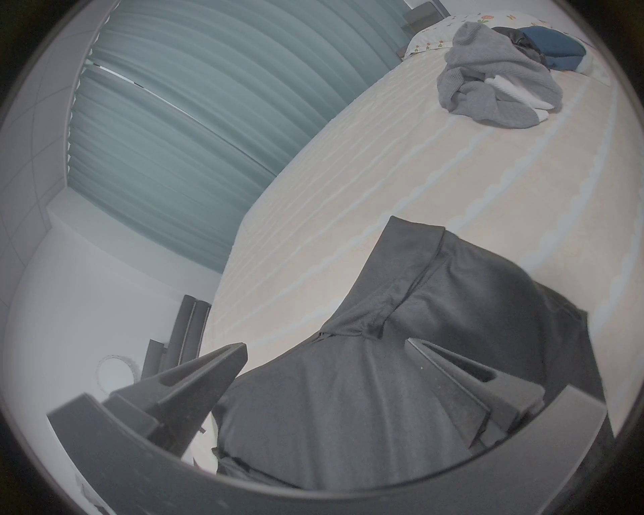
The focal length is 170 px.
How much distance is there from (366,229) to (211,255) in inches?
91.18

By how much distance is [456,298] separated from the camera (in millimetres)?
120

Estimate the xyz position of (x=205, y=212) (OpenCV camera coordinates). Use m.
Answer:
(-1.183, -0.461, 1.540)

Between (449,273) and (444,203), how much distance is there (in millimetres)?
89

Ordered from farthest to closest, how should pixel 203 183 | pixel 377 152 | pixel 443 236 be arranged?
pixel 203 183 → pixel 377 152 → pixel 443 236

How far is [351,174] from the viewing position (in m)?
0.355

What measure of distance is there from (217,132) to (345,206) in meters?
1.379

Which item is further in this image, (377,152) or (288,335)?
(377,152)

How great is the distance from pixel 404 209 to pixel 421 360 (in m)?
0.188

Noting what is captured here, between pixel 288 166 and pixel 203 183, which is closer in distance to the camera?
pixel 288 166

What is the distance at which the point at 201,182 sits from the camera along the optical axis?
1.301 metres

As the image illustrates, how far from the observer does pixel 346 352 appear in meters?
0.174

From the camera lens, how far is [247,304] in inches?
17.16

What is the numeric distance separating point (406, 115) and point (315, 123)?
39.03 inches

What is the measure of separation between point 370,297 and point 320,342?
0.091m

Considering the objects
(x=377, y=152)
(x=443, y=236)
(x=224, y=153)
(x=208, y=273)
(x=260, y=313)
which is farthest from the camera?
(x=208, y=273)

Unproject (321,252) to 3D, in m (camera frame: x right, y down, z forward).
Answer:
(0.000, -0.008, 0.299)

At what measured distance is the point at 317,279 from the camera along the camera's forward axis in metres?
0.274

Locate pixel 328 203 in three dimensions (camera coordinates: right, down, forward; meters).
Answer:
(0.017, -0.116, 0.364)

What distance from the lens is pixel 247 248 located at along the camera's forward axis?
0.718 m

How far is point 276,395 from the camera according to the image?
0.689 feet

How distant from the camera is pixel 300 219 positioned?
434mm

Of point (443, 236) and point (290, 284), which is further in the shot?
point (290, 284)
